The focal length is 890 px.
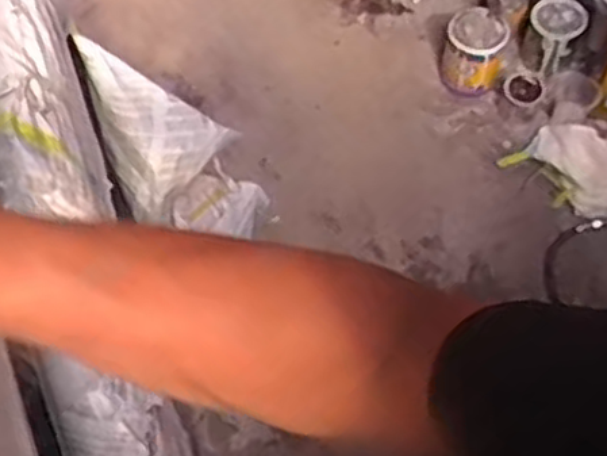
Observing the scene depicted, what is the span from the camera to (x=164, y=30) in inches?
75.99

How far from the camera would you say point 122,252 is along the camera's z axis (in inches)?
13.74

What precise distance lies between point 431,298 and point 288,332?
3.05 inches

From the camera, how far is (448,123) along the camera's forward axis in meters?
1.890

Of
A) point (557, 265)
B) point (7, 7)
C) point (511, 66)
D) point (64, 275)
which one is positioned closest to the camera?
point (64, 275)

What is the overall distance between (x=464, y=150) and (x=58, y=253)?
1585 mm

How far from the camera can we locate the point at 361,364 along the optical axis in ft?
1.297

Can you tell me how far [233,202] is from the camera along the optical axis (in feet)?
5.515

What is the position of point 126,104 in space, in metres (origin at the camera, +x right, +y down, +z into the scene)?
(-0.262, -0.182, 1.307)

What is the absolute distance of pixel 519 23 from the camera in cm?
190.7

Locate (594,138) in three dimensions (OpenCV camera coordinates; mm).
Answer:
(559, -171, 1795)

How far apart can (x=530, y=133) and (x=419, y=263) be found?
40.8 centimetres

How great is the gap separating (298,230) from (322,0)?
0.584 meters

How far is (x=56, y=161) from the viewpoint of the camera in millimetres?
845

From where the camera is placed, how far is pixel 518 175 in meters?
1.823

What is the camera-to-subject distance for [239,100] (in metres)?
1.848

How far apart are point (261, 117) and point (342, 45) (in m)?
0.271

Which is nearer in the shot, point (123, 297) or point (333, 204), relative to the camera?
point (123, 297)

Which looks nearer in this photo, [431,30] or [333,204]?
[333,204]

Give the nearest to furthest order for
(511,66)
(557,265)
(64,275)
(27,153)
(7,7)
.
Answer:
(64,275), (27,153), (7,7), (557,265), (511,66)

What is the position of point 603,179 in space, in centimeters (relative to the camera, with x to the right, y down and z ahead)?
(57.3, -9.2, 178.0)

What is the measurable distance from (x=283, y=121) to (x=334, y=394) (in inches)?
58.28

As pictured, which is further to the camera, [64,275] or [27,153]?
[27,153]
